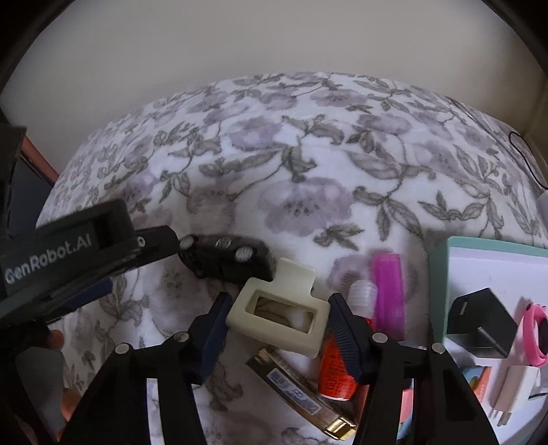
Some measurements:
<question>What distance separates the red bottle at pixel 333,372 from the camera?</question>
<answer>99mm</answer>
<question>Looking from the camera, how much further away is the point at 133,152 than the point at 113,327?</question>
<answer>119mm</answer>
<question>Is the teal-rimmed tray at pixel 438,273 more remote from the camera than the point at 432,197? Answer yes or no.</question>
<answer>no</answer>
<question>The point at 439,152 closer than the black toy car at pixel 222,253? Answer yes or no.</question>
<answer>no</answer>
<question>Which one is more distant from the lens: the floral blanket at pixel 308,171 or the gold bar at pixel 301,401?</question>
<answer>the floral blanket</answer>
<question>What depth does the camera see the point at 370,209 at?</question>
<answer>155mm</answer>
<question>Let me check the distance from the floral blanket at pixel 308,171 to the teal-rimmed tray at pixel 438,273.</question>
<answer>135mm</answer>
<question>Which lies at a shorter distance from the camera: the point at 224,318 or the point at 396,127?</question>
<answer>the point at 224,318</answer>
